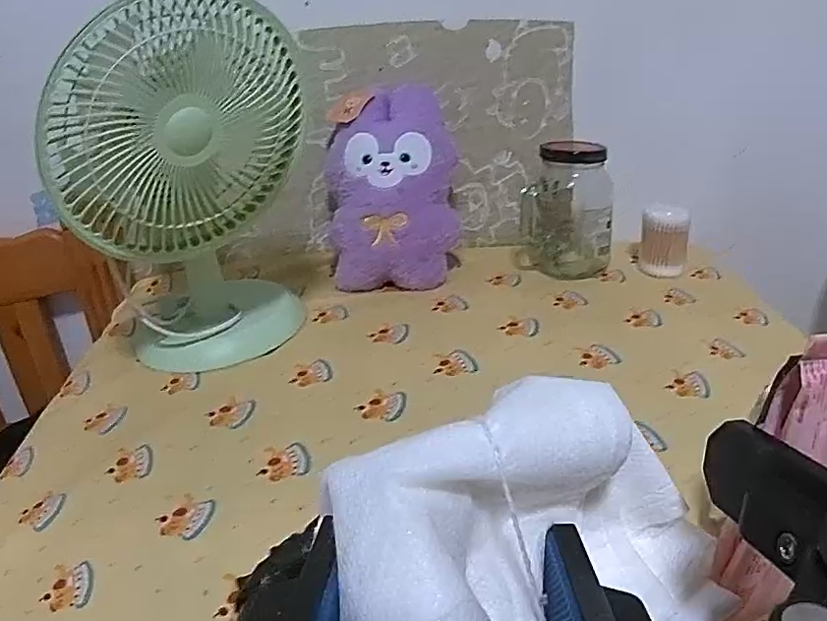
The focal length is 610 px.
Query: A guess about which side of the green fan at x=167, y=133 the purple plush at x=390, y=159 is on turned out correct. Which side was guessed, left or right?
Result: right
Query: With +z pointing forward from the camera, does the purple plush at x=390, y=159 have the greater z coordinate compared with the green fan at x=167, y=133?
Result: yes
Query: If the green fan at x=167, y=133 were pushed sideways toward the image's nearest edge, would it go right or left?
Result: left
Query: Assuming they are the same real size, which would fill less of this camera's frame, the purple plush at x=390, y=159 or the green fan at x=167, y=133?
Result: the purple plush
